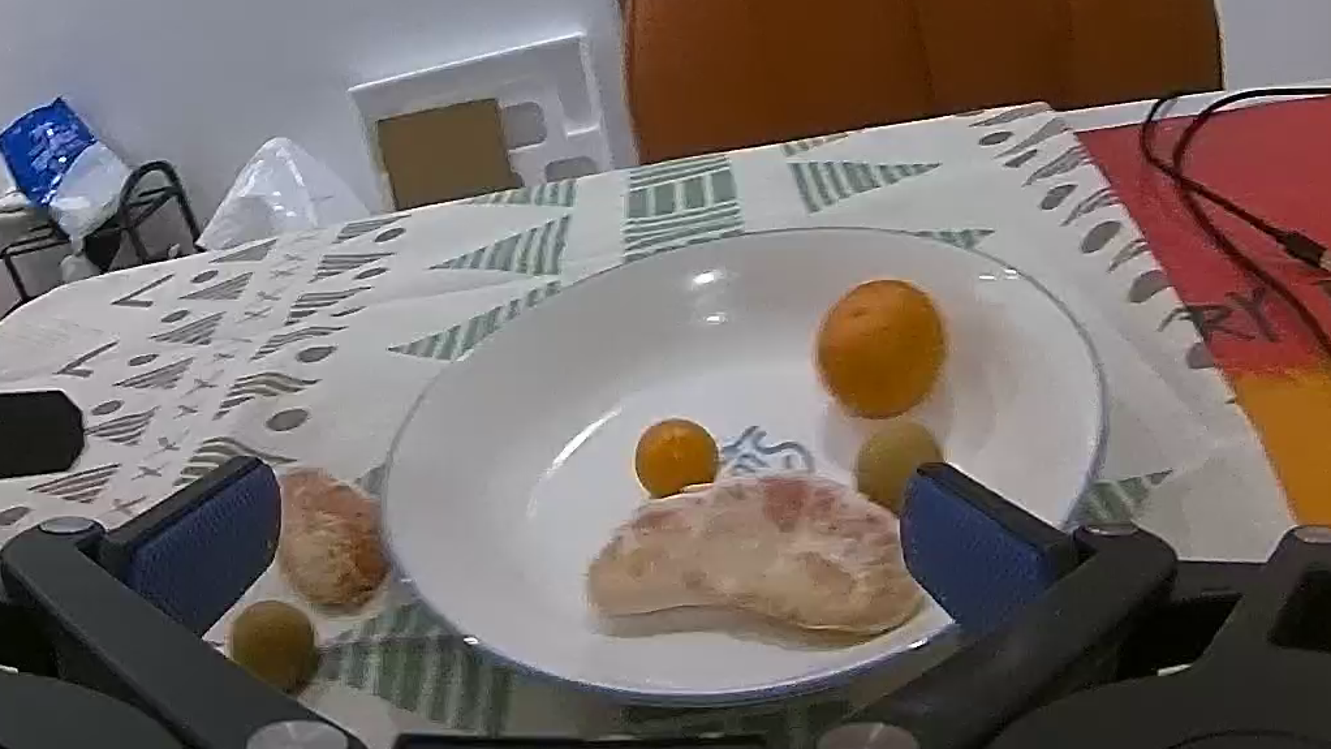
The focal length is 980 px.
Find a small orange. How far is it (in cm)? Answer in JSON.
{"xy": [879, 340], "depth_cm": 28.2}
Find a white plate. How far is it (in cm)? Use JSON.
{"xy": [509, 481], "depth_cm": 30.0}
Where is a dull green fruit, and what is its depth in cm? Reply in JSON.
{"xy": [271, 635], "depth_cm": 24.9}
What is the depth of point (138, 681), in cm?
6.1
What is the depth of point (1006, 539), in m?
0.10
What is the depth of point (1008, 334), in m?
0.27
